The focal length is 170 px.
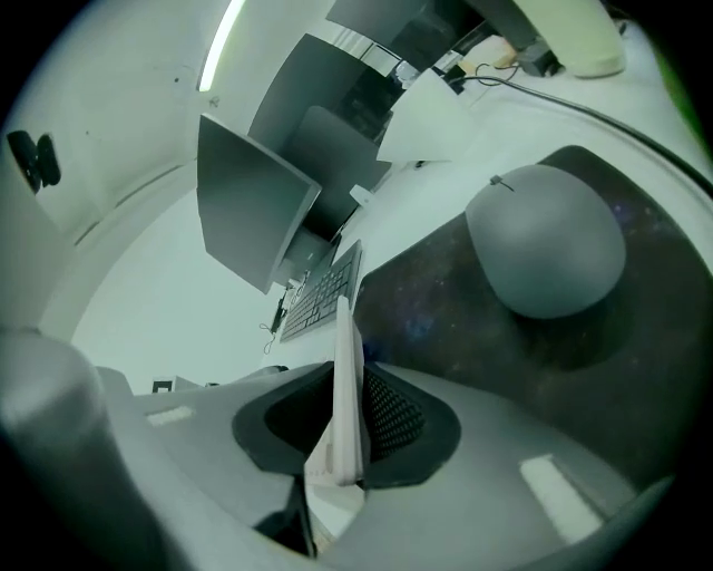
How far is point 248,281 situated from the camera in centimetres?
60.3

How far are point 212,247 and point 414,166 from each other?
68.4 cm

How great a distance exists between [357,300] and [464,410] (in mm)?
170

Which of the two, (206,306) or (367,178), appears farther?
(206,306)

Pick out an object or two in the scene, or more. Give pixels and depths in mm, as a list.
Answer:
- calculator [349,414]: 69 mm

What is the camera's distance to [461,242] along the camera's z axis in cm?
11.0

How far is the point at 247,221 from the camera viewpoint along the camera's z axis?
360mm

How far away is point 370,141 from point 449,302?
0.392 meters

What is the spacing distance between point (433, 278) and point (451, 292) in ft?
0.071

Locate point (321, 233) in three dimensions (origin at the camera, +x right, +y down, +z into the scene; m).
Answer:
(-0.119, -0.171, 0.563)

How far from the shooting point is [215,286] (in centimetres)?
108.9

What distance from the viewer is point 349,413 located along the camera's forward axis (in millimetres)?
70

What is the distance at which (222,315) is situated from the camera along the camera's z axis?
1.079m

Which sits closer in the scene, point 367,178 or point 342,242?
point 367,178

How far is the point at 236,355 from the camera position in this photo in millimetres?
1085

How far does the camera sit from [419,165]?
253mm

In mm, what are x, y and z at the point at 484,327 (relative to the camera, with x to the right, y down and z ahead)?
(66, 23, 73)

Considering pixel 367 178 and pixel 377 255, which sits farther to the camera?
pixel 367 178
